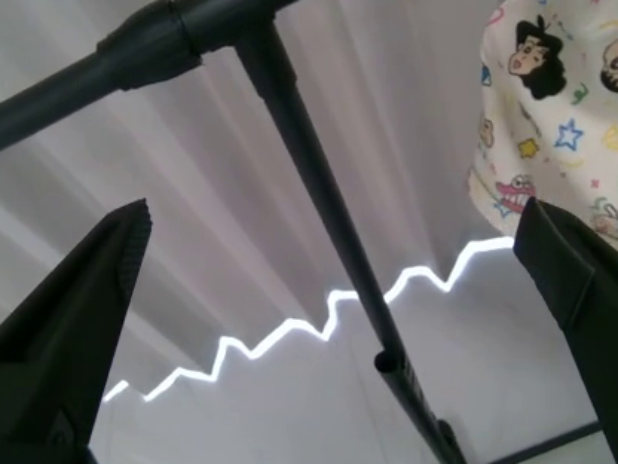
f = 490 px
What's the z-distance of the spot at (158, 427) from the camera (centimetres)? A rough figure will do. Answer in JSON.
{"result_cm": 126}

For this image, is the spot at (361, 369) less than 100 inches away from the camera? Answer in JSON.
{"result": true}

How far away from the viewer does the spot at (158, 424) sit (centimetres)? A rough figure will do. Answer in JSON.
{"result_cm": 126}

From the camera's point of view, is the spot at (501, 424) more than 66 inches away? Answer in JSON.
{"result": false}

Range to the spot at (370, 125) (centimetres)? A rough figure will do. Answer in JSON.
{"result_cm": 96}

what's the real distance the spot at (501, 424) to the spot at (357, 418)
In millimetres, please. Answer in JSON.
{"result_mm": 311}

